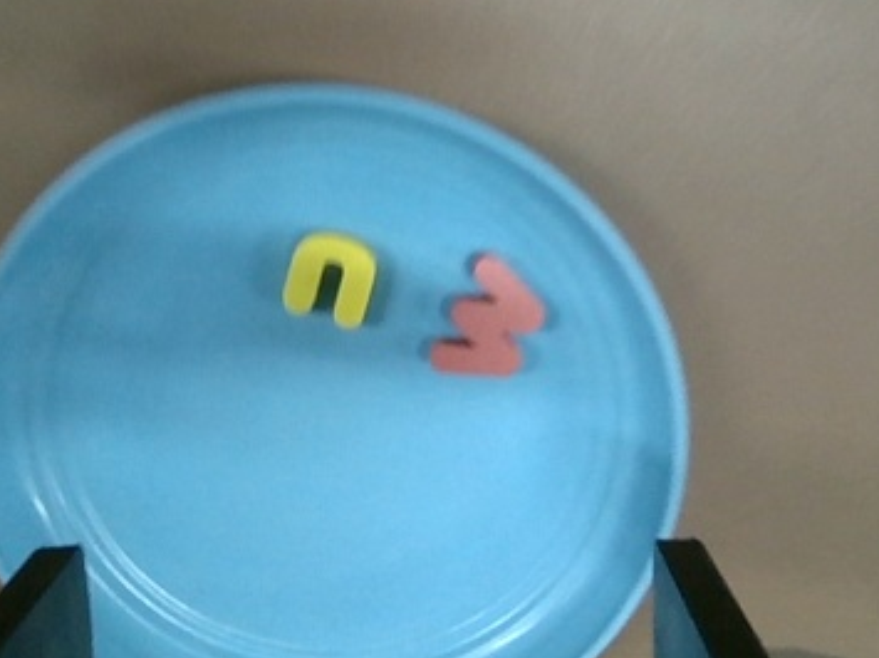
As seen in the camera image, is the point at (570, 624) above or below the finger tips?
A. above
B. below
B
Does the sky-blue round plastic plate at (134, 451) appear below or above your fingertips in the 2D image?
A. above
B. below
A
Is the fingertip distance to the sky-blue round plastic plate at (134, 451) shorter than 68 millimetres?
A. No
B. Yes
A
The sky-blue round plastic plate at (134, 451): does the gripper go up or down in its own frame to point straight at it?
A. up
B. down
B
